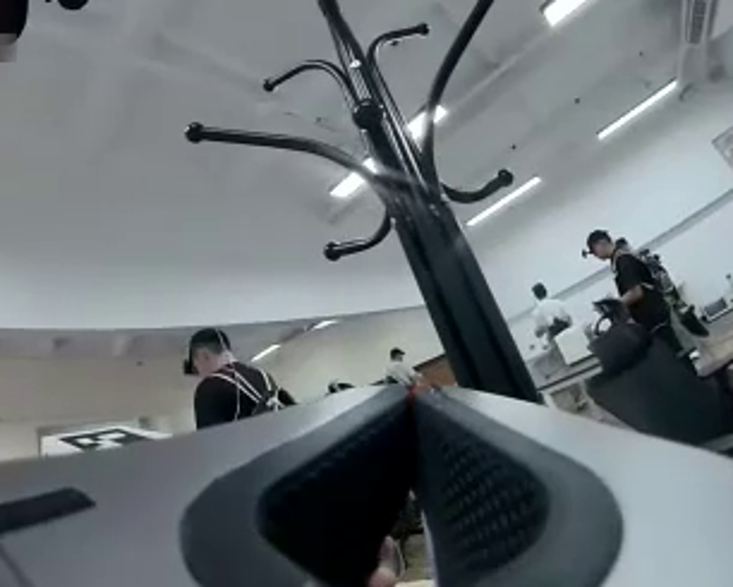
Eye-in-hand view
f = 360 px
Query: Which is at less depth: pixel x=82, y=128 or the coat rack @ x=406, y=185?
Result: the coat rack @ x=406, y=185
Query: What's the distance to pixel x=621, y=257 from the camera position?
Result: 2.53 metres
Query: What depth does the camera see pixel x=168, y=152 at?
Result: 3.14 metres
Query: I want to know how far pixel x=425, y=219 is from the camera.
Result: 0.32 metres
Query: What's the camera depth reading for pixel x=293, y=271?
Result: 4.44 metres
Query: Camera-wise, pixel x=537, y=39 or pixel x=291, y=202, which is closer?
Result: pixel x=537, y=39
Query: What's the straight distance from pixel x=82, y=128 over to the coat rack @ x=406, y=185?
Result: 3.55 metres
